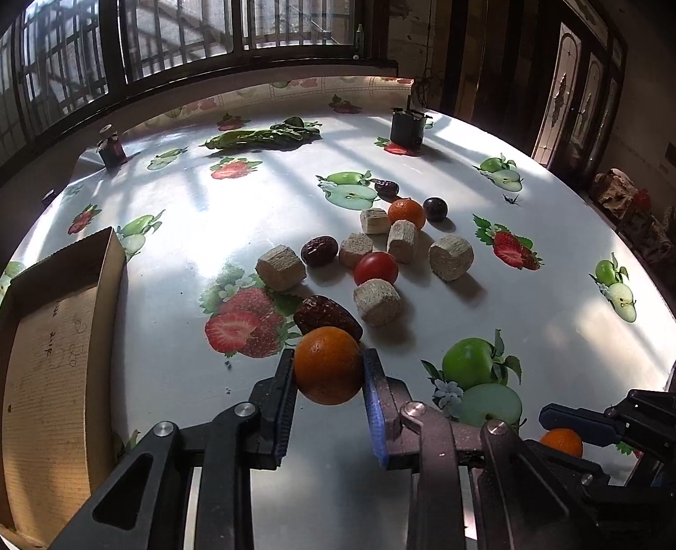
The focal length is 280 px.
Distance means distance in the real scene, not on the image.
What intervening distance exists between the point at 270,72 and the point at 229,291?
3.915 ft

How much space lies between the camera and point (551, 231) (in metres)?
0.28

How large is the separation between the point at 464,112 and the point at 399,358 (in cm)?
140.0

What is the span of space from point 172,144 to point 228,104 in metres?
0.16

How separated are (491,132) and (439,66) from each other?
45.2 cm

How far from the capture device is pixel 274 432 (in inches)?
2.71

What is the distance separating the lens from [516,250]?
247 millimetres

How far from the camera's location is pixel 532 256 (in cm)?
24.3

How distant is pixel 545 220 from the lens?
0.962 ft

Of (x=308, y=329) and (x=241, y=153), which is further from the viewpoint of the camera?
(x=241, y=153)

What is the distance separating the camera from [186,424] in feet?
0.42

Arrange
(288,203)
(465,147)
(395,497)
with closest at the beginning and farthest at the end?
(395,497)
(288,203)
(465,147)

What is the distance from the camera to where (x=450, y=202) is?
0.30 metres

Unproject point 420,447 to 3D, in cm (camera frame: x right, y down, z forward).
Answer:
(2.2, 4.5, 6.0)

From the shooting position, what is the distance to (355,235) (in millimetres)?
224

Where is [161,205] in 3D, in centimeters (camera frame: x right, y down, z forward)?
(-22.1, -8.9, 28.7)

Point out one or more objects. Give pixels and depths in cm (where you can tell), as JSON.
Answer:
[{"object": "small jar", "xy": [111, 147]}, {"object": "dark can", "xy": [406, 127], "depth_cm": 39.4}, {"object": "dark plum", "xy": [434, 208], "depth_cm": 26.1}, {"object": "red date", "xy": [327, 316], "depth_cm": 16.6}, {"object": "cardboard tray", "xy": [49, 363]}, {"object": "tomato", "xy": [375, 268], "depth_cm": 18.9}]

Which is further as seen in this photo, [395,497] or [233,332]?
[233,332]
